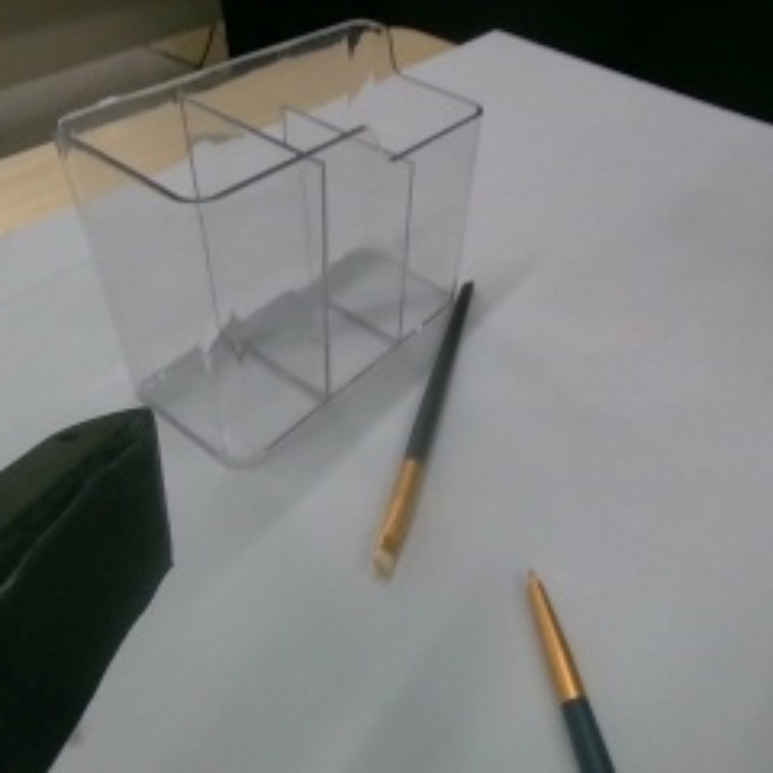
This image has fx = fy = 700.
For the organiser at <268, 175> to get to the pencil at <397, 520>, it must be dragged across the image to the right.
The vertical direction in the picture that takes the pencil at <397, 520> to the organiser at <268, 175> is up.
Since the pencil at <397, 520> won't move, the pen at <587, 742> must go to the left in the image to meet it.
